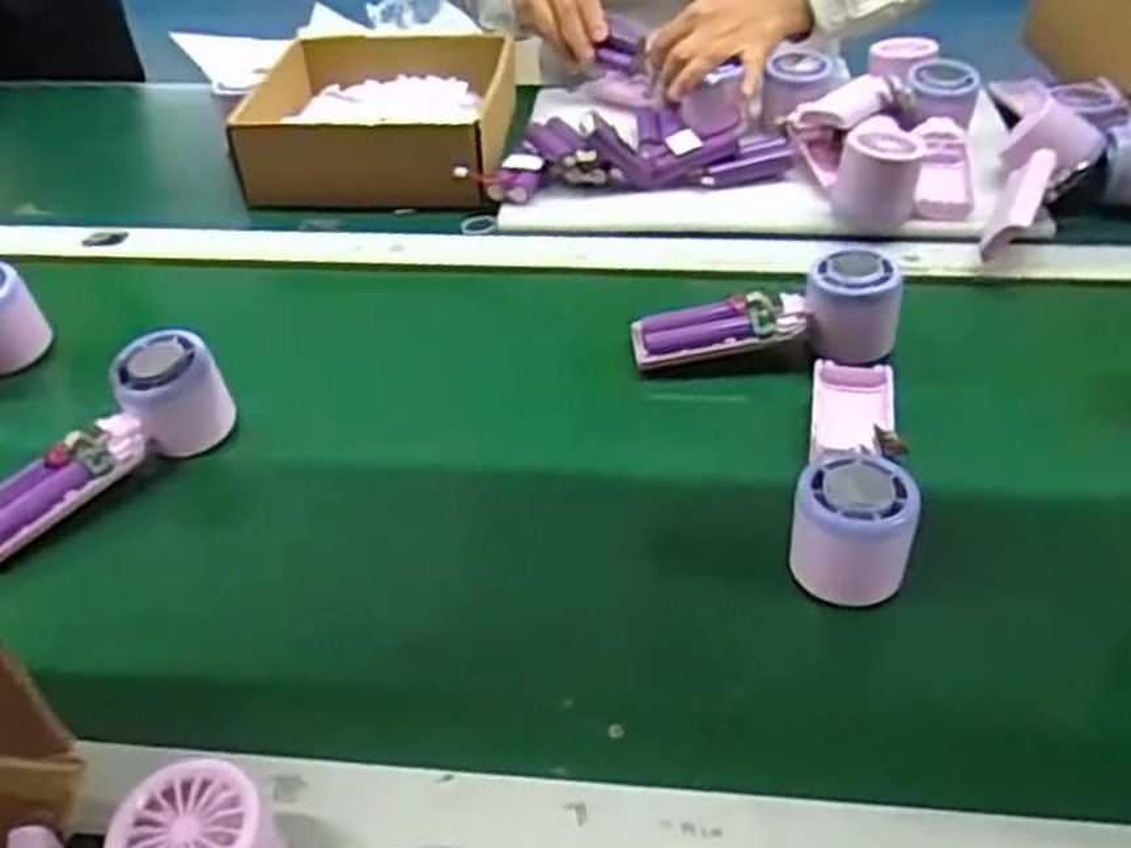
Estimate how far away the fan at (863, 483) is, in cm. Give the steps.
Edge pixels: (867, 367), (848, 607)
Physical size: about 12.7 cm
Apparent size = sqrt((867 - 848)^2 + (607 - 367)^2) = 241 px
Focal length: about 1050 px
Depth = focal length * physical size / apparent size = 1050 * 12.7 / 241 = 55.3 cm
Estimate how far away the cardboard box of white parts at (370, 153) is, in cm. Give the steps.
Edge pixels: (227, 117), (513, 117)
Physical size: about 24.2 cm
Apparent size = 513 - 227 = 286 px
Depth = focal length * physical size / apparent size = 1050 * 24.2 / 286 = 88.8 cm
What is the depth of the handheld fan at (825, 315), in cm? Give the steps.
Edge pixels: (633, 322), (900, 313)
Physical size: about 16.6 cm
Apparent size = sqrt((900 - 633)^2 + (322 - 313)^2) = 267 px
Depth = focal length * physical size / apparent size = 1050 * 16.6 / 267 = 65.3 cm
